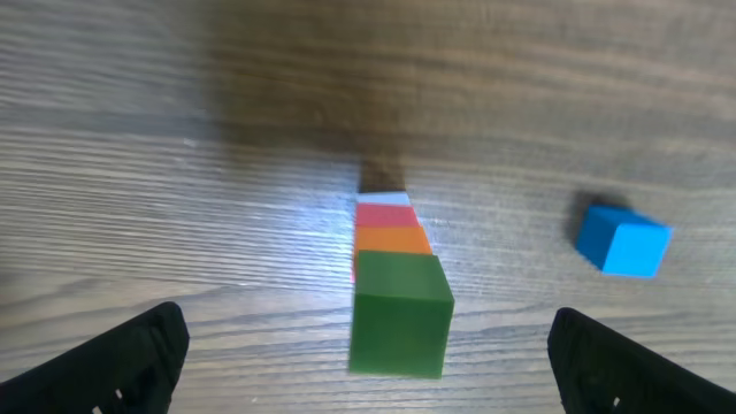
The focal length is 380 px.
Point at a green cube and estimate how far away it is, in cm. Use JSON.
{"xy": [400, 313], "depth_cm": 9.7}
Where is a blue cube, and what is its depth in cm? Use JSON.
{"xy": [622, 240], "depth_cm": 17.6}
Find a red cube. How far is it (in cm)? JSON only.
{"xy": [383, 215], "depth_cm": 15.6}
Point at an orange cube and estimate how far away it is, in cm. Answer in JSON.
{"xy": [391, 240], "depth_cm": 13.0}
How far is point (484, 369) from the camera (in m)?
0.23
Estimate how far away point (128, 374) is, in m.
0.08
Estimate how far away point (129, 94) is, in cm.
18.0
